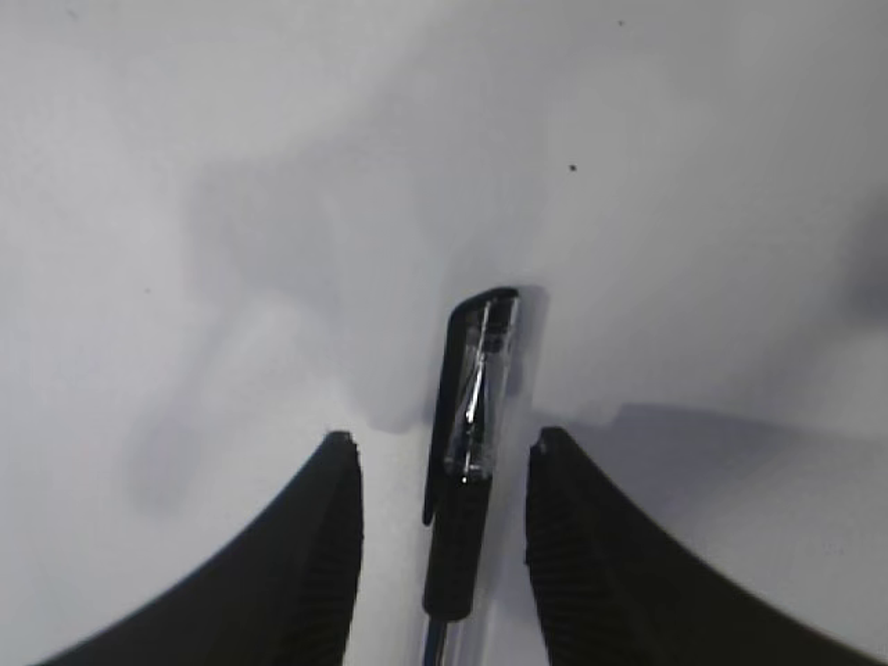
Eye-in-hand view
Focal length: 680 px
Question: how far to strafe and how far to raise or lower to aim at the pen located at (x=469, y=458)
Measure in metres. Answer in a sentence.
Answer: 0.01 meters right and 0.01 meters down should do it.

Question: What's the range from the camera to the pen located at (x=469, y=458), in metres? Tell me briefly.
Answer: Close to 0.14 meters.

